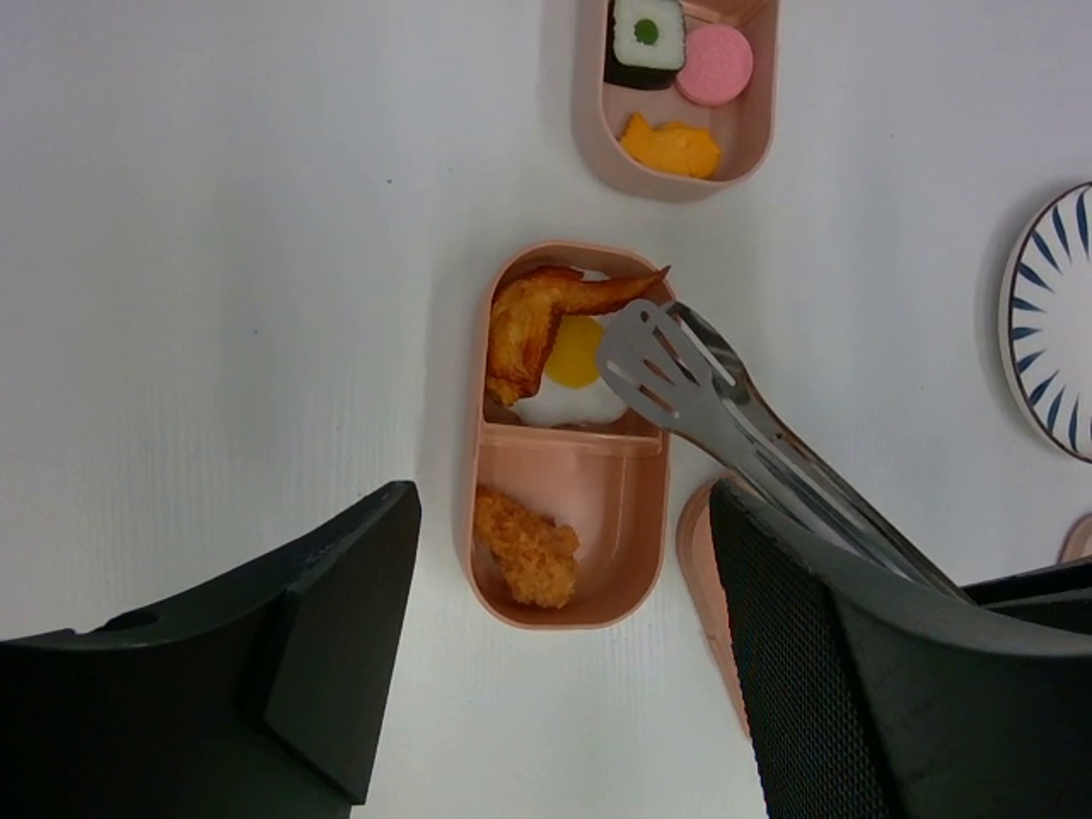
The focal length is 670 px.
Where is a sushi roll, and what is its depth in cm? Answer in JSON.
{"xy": [645, 29], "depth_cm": 34.9}
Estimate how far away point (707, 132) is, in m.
0.370
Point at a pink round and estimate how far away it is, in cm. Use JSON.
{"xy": [714, 75], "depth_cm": 36.7}
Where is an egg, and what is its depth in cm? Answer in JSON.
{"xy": [574, 396], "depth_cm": 36.5}
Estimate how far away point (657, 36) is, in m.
0.350
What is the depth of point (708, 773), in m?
0.399
